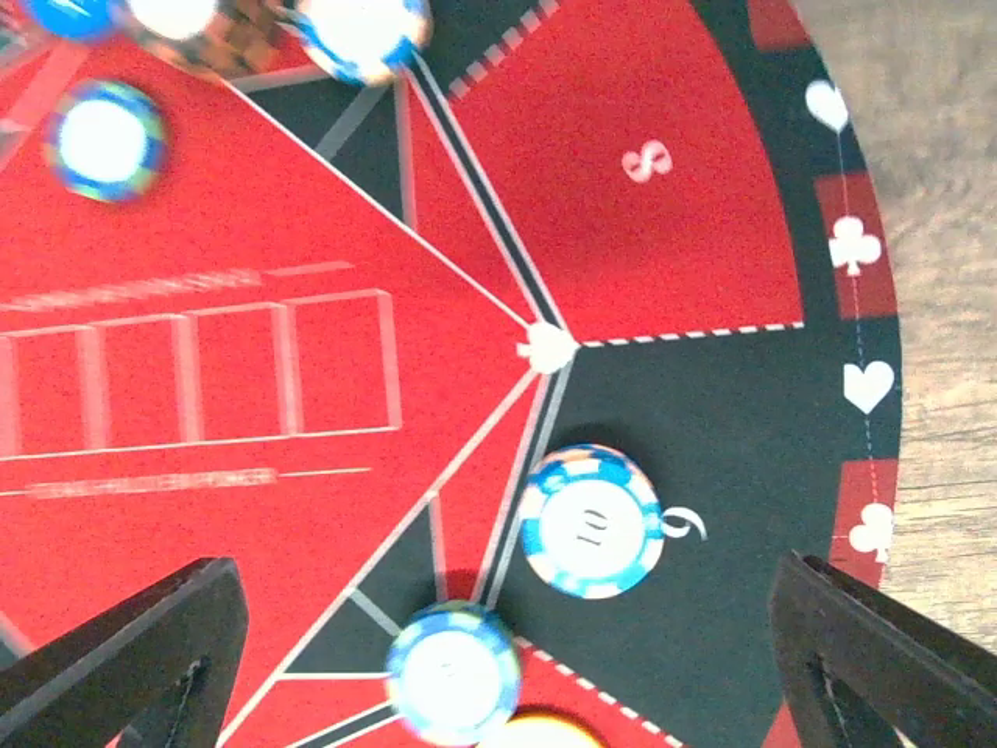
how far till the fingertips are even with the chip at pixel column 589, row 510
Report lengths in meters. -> Roughly 0.068 meters.
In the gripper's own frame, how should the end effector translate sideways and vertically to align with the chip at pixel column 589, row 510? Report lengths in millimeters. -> 24 millimeters right, 36 millimeters down.
